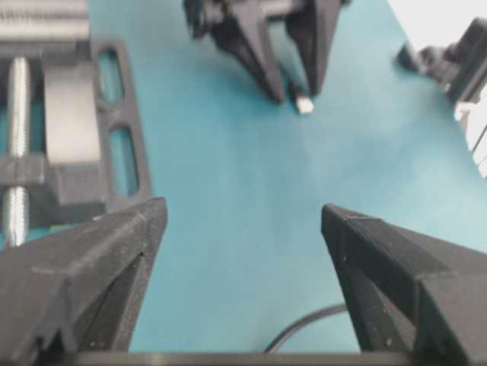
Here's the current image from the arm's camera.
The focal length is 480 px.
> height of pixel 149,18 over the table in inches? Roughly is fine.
0 inches.
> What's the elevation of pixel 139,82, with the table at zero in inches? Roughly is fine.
0 inches.
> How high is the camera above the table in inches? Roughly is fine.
12 inches.
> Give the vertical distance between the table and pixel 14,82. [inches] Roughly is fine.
2 inches.
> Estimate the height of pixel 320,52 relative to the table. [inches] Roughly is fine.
2 inches.
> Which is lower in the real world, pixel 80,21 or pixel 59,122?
Pixel 59,122.
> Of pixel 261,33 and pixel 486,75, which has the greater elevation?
Pixel 261,33.
